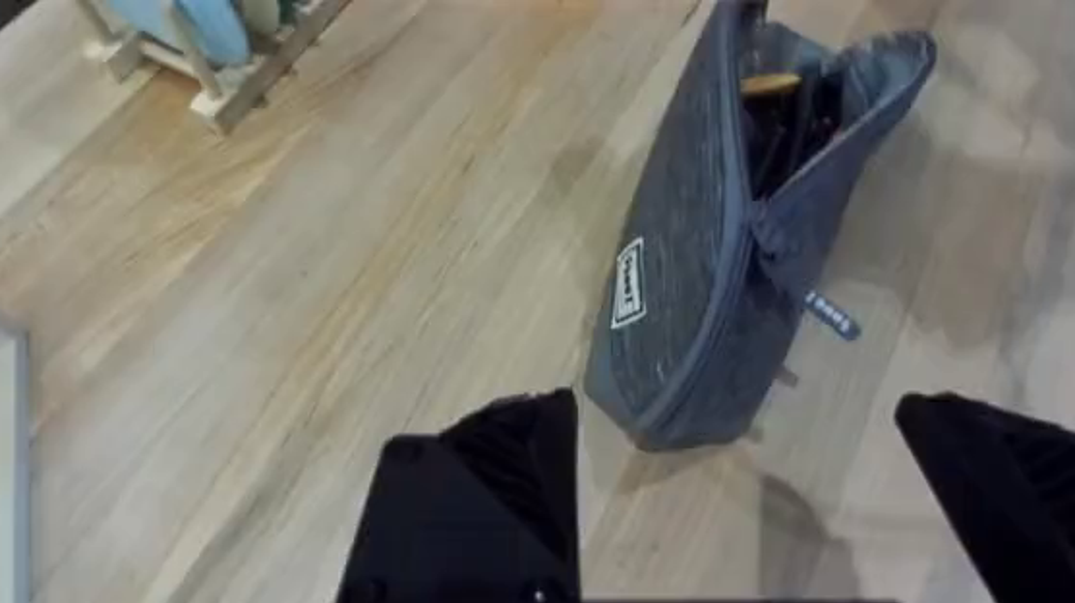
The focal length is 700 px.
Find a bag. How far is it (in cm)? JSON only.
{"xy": [716, 267], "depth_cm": 25.3}
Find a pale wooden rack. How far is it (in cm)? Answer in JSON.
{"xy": [231, 87], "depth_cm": 35.8}
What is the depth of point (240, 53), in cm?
33.8
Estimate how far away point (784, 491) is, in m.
0.315
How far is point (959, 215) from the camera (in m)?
0.385
